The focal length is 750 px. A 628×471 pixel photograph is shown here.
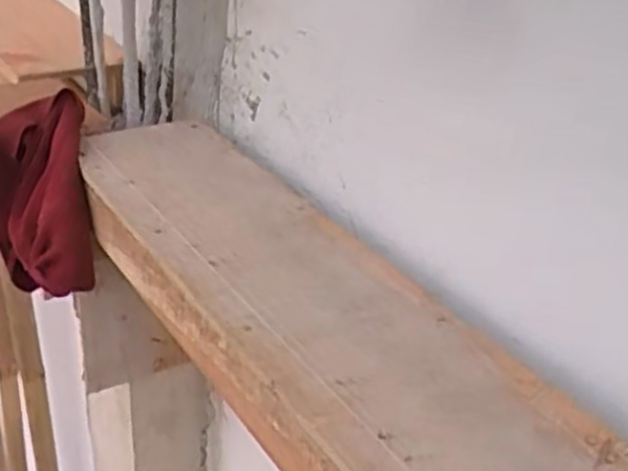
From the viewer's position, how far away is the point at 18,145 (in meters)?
0.827

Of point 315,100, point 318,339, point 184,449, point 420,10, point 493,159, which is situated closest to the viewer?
point 420,10

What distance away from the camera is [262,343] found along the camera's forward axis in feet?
1.869

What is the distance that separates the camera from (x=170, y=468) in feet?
4.032

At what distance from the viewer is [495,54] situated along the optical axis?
49.8 cm

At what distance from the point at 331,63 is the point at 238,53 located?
226 mm

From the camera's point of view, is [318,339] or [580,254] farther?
[580,254]

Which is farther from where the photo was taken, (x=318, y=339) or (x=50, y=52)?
(x=50, y=52)

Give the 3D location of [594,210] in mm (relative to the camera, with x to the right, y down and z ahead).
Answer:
(242, -21, 666)

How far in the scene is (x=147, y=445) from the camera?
1.154 m

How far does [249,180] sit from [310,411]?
0.377 meters

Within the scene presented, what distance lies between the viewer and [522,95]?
54.5cm

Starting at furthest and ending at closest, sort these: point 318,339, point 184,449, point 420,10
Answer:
point 184,449
point 318,339
point 420,10

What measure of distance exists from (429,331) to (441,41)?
8.89 inches

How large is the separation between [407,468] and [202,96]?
0.646 metres

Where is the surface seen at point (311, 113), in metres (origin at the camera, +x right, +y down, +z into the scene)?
(-0.003, -0.129, 0.801)

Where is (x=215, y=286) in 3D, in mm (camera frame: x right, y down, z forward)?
(-83, 43, 633)

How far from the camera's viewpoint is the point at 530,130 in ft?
1.947

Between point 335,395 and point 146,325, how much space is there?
564mm

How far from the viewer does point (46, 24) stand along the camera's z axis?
4.329 ft

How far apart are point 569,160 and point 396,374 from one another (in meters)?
0.226

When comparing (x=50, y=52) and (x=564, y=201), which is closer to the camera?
(x=564, y=201)

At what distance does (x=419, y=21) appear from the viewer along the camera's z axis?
51.2 cm
